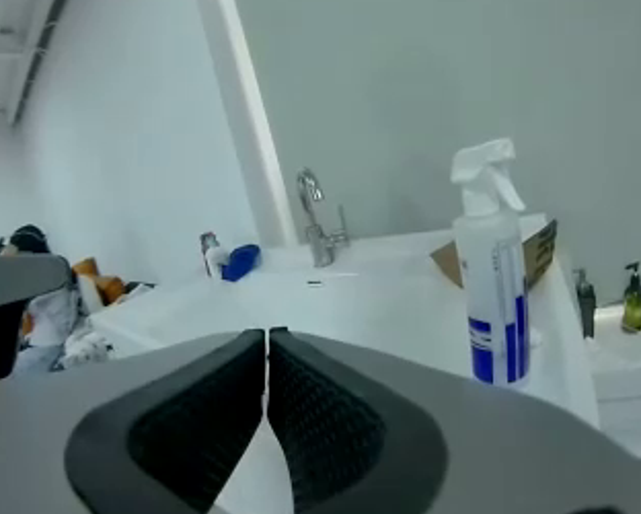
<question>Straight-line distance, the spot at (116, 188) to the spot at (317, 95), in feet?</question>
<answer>4.3 ft</answer>
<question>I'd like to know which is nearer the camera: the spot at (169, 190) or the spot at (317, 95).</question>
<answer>The spot at (317, 95)</answer>
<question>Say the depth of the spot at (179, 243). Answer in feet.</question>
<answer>4.2 ft</answer>
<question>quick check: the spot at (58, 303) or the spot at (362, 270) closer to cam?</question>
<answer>The spot at (362, 270)</answer>
